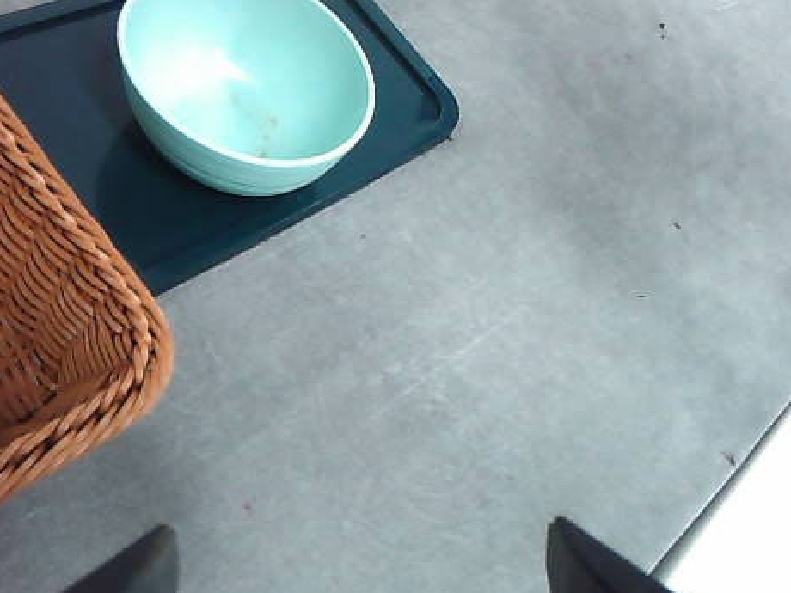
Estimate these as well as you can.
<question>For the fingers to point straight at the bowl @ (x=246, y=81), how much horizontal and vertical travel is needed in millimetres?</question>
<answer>66 left and 62 up</answer>
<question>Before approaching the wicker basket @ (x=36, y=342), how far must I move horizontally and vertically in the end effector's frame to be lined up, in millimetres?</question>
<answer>134 left and 35 down</answer>
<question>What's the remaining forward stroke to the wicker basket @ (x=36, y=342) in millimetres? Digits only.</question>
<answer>195</answer>
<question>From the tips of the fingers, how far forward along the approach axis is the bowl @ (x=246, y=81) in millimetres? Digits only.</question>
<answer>344</answer>
